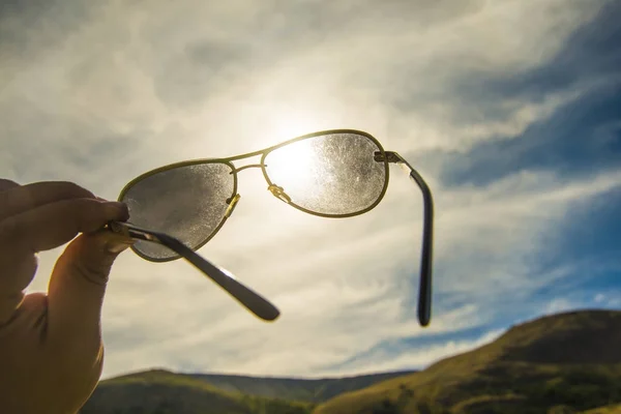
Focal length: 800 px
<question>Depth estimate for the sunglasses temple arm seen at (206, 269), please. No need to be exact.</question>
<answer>Somewhere near 14in.</answer>
